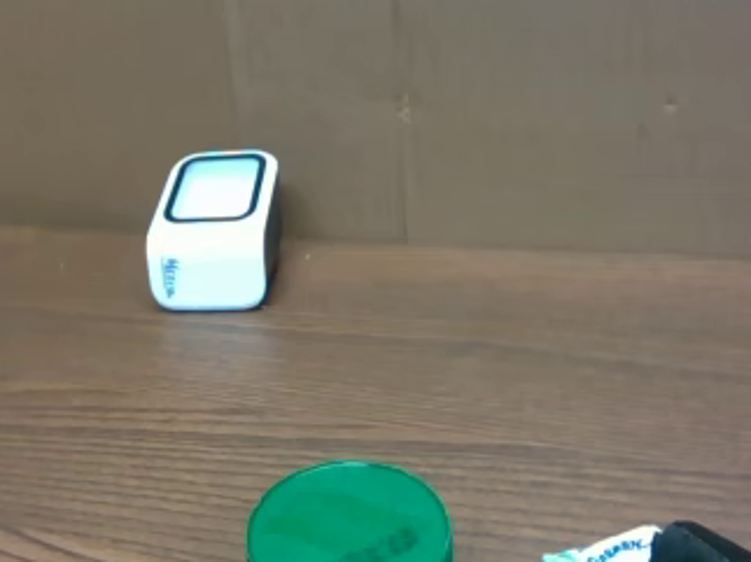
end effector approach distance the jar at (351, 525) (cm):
11.4
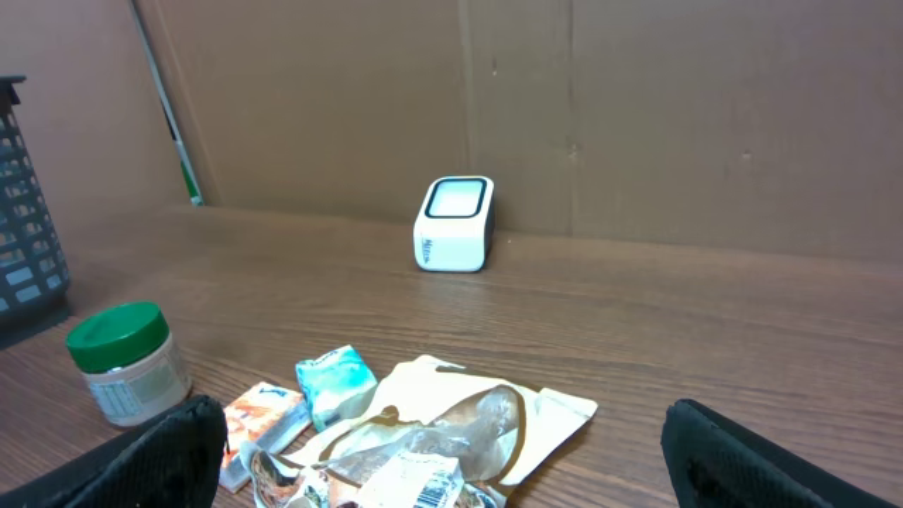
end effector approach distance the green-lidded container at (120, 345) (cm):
21.2
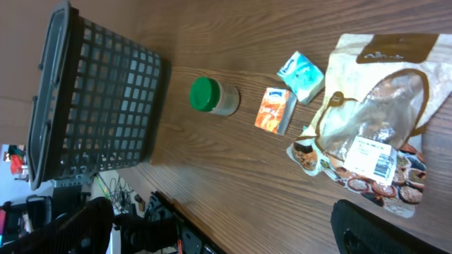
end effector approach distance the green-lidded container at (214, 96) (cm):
33.7
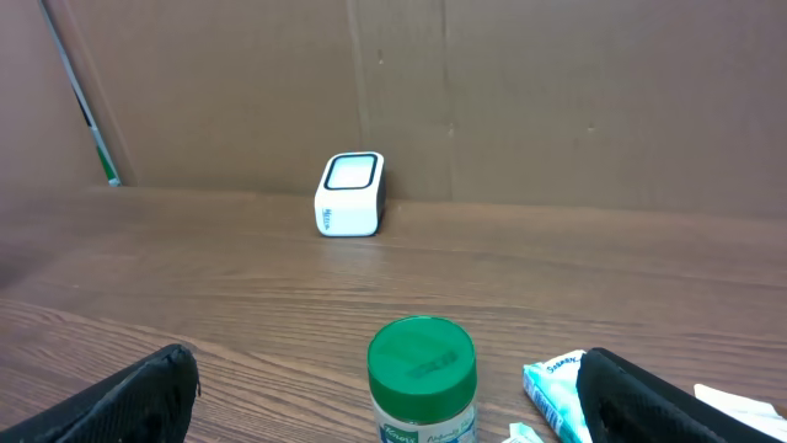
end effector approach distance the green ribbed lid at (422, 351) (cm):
11.3
